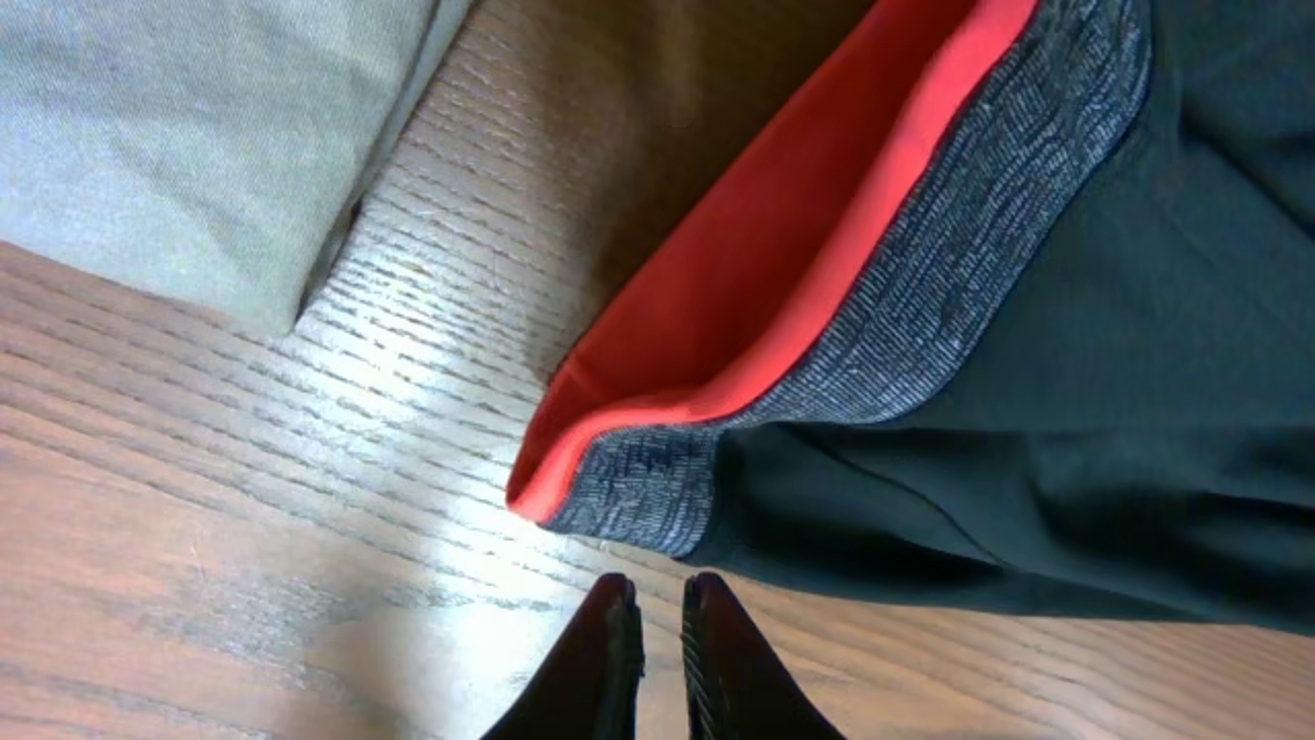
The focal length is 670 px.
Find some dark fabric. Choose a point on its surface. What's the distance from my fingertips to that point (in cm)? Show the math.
Where the fingertips would meet: at (656, 607), depth ≈ 9.5 cm
Dark fabric: at (1053, 109), depth ≈ 13.3 cm
Ahead = object depth - fingertip depth = 13.3 - 9.5 = 3.8 cm
Right of the fingertips ≈ 7.9 cm
Down from the fingertips ≈ -8.6 cm
Distance = √(ahead² + right² + down²) = √(3.8² + 7.9² + (-8.6)²) = 12.3 cm
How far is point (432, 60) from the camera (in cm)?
12.2
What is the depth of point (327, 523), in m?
0.176
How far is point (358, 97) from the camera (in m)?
0.110
